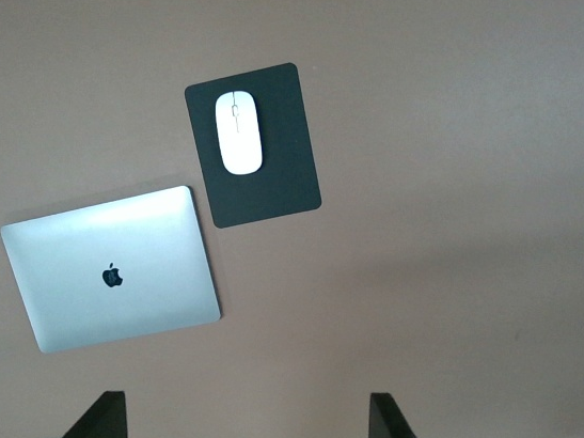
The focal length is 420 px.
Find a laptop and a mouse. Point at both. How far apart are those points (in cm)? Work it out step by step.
Laptop: at (114, 269), depth ~ 63.7 cm
Mouse: at (235, 106), depth ~ 57.5 cm
Gap in the image plane ~ 29.9 cm
Depth gap = 63.7 - 57.5 = 6.2 cm
Distance = sqrt(gap in the image plane**2 + depth gap**2) = sqrt(29.9**2 + 6.2**2) = 30.5 cm
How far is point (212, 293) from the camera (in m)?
0.64
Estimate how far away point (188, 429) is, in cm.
69.4
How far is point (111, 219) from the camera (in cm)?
62.2
